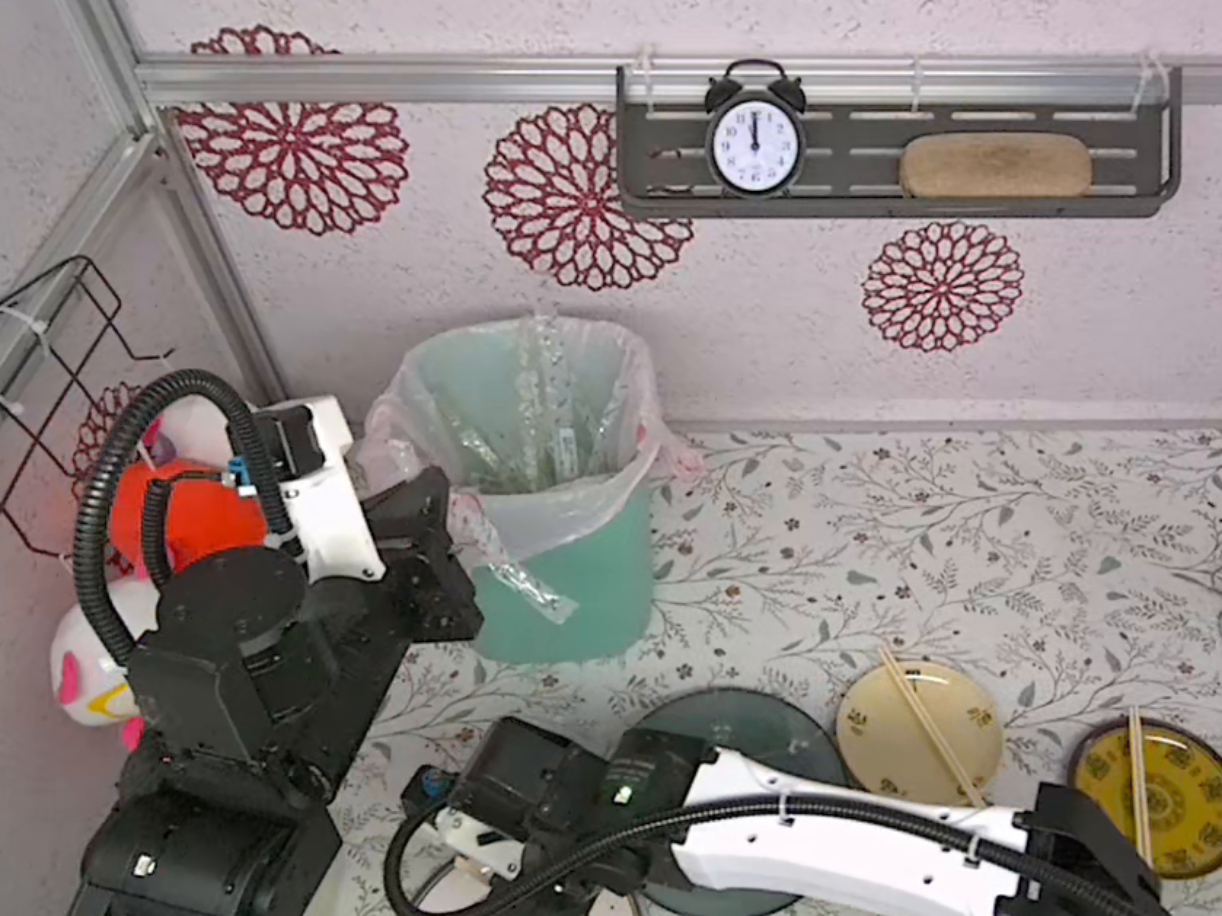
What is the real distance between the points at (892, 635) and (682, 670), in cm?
20.9
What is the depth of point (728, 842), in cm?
56.5
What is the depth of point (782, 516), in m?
1.161
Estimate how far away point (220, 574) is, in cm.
44.3
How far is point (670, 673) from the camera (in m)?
1.037
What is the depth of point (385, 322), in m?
1.163
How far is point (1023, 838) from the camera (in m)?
0.526
